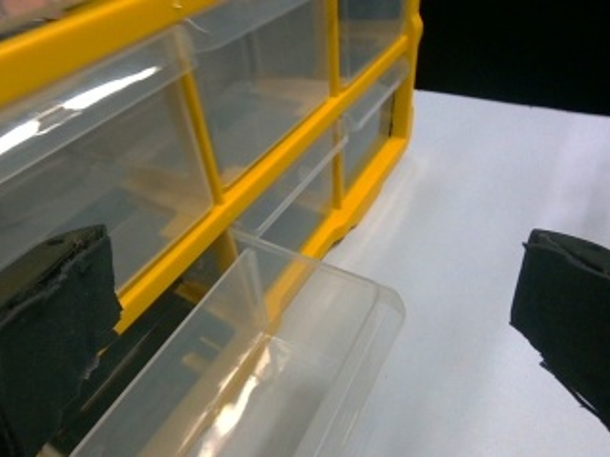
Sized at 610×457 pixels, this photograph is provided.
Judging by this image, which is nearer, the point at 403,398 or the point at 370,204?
the point at 403,398

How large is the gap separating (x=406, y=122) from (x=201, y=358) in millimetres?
291

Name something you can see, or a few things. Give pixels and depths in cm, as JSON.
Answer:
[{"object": "pulled-out drawer", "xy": [252, 372], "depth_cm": 26.1}]

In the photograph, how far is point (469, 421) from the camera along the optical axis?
0.234 meters

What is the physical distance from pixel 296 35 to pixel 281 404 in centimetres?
20.9

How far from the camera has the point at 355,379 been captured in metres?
0.148

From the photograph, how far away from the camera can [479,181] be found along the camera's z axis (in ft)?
1.272

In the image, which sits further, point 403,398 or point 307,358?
point 307,358

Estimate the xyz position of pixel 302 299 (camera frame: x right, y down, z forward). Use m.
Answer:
(-0.002, 0.038, 0.222)

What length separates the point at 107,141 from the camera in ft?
0.443

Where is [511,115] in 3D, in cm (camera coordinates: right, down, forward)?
(22.4, -12.4, 46.7)

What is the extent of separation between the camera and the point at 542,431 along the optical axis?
0.228 metres

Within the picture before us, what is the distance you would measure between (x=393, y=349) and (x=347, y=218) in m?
0.108

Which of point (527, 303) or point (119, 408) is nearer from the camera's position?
point (527, 303)

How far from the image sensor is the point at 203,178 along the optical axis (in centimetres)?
18.5

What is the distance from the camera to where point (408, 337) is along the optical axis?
274 millimetres

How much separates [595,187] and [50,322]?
424mm

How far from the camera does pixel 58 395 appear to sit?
69 mm
